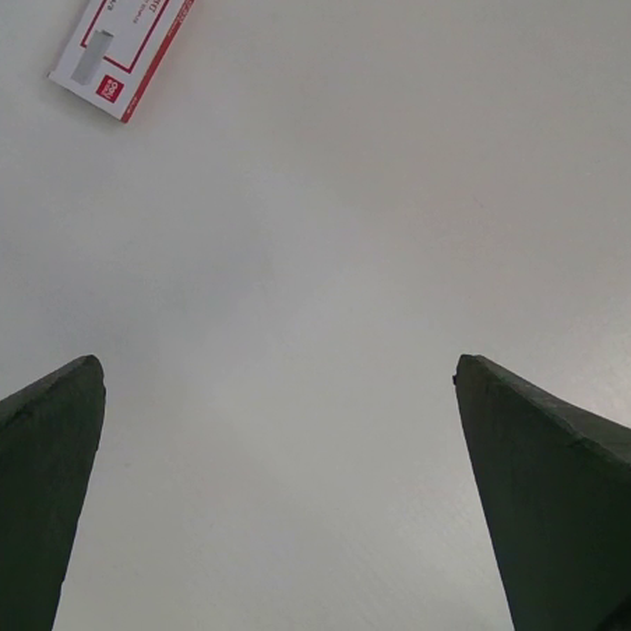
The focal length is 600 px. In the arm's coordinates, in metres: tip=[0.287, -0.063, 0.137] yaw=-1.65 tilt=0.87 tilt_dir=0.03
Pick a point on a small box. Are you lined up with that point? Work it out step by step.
Small box: pixel (141, 2)
Spot straight below the gripper: (318, 333)
Error right in the image ≈ -0.078 m
Error up in the image ≈ 0.147 m
Image right, in the arm's axes = (cos(yaw), sin(yaw)) = (cos(-1.65), sin(-1.65)) = (-0.079, -0.997)
Image up, in the arm's axes = (-sin(yaw), cos(yaw)) = (0.997, -0.079)
Move = error right · image right + error up · image up = -0.078 · (-0.079, -0.997) + 0.147 · (0.997, -0.079) = (0.153, 0.066) m
New position = tip + move = (0.287, -0.063) + (0.153, 0.066) = (0.440, 0.003) m
Length of the move = √(0.153² + 0.066²) = 0.167 m
Lined up (within 0.02 m)? 0.167 ≥ 0.02, so no
